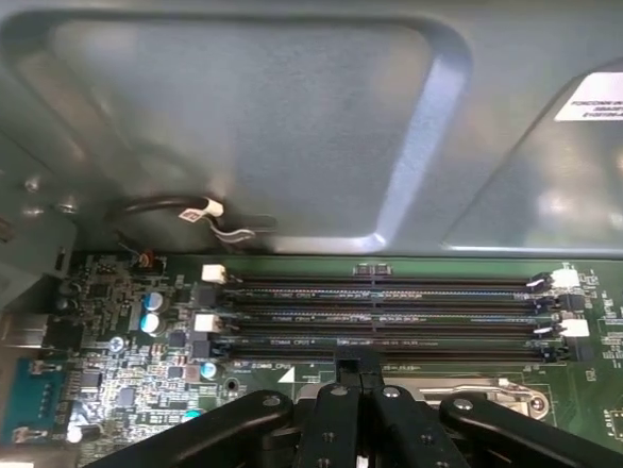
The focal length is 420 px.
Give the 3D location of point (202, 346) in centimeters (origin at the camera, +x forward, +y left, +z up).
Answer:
(16.3, 4.2, -4.3)

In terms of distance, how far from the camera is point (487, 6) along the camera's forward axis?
68mm

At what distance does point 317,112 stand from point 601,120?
0.221 ft

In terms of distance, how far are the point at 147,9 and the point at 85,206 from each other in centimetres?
9.5

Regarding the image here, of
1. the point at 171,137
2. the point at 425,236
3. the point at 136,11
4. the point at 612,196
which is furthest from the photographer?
the point at 425,236

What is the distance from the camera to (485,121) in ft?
0.32

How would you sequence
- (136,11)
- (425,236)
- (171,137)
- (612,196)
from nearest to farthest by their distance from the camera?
(136,11)
(171,137)
(612,196)
(425,236)

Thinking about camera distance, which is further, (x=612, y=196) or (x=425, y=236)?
(x=425, y=236)

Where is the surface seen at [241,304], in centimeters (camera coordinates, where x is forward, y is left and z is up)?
(18.3, 3.0, -3.1)

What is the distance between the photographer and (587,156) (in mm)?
111

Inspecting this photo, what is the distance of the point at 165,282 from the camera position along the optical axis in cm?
19.0

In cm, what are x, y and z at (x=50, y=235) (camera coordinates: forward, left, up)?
(14.4, 8.9, -0.1)

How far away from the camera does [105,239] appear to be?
18.0 centimetres

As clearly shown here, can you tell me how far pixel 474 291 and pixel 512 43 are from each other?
12.9 centimetres

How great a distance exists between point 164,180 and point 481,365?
0.14m

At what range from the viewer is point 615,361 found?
0.17m

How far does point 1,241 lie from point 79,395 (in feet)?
0.27

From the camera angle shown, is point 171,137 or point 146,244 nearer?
point 171,137

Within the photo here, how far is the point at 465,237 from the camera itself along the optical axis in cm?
17.1

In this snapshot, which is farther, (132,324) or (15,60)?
(132,324)

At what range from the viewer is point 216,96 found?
0.317ft

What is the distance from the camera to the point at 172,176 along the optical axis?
13.3cm

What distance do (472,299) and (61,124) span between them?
164mm
